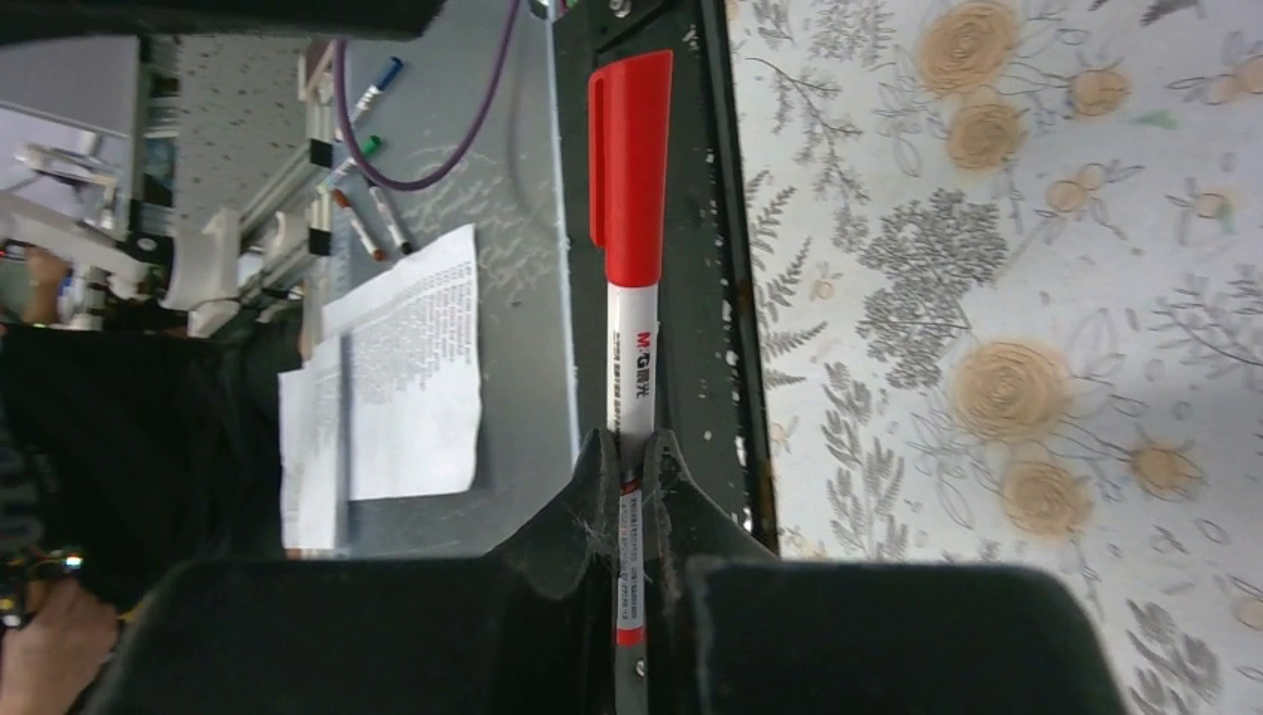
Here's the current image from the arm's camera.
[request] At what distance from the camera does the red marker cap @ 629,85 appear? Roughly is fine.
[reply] about 11 cm
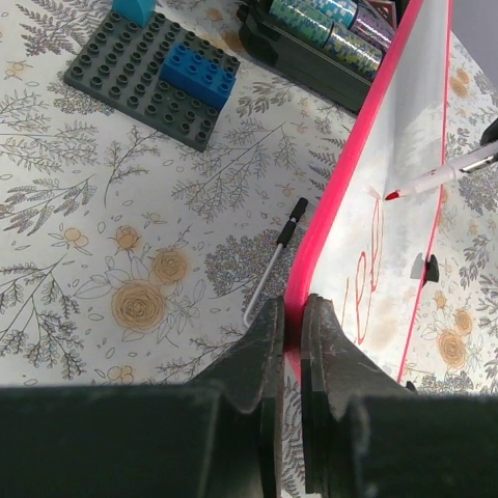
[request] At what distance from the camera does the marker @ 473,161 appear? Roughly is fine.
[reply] about 22 cm
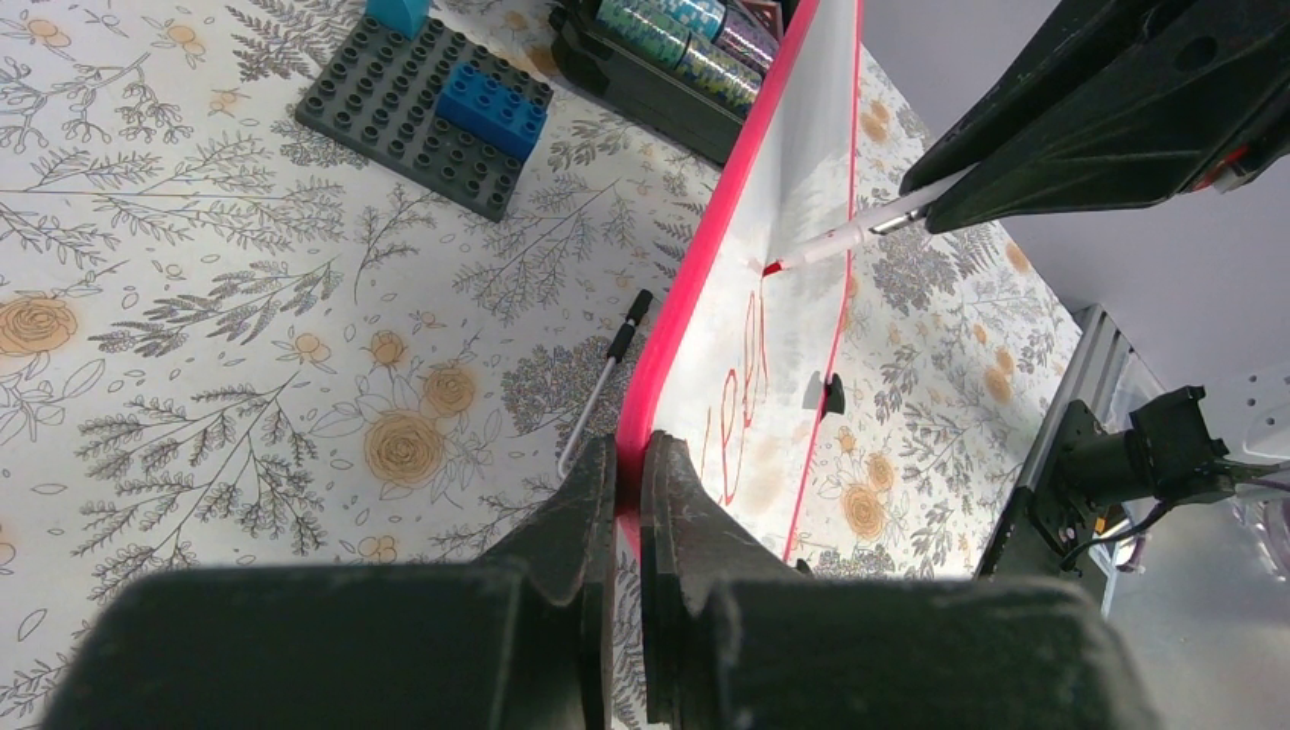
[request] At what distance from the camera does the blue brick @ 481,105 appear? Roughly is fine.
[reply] about 40 cm
